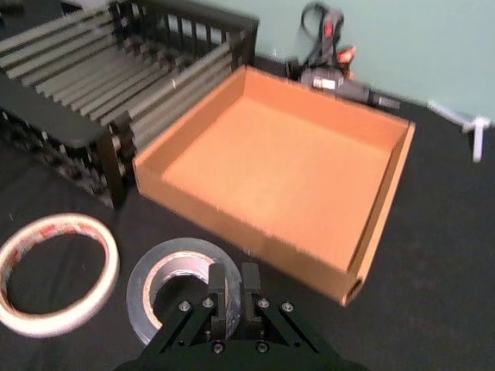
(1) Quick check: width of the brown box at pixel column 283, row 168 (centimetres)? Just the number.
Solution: 20
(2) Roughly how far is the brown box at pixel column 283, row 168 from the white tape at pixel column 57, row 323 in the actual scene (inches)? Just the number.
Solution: 9
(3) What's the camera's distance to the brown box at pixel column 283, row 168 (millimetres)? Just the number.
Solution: 346
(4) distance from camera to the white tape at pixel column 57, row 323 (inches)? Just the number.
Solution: 9
